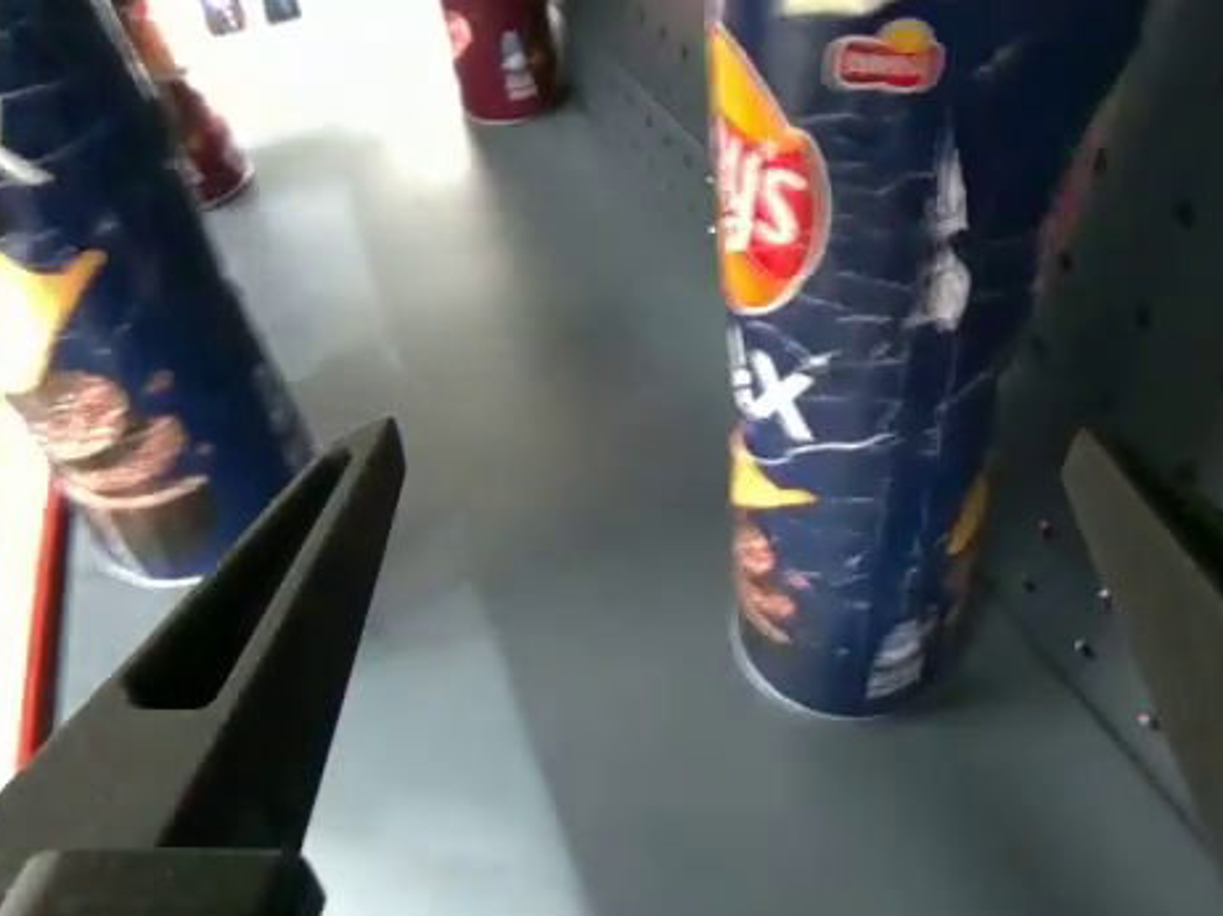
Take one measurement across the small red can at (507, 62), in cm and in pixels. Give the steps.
Actual size ≈ 6.1 cm
Opposite edges: (453, 62), (559, 62)
Apparent size = 559 - 453 = 106 px
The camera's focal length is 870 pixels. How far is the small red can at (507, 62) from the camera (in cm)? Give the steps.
Depth = focal length · actual size / apparent size = 870 · 6.1 / 106 = 50.1 cm
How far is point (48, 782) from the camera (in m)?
0.068
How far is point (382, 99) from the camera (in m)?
0.562
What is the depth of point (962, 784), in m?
0.239
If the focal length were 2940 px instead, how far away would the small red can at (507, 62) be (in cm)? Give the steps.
Depth = focal length · actual size / apparent size = 2940 · 6.1 / 106 = 169.2 cm
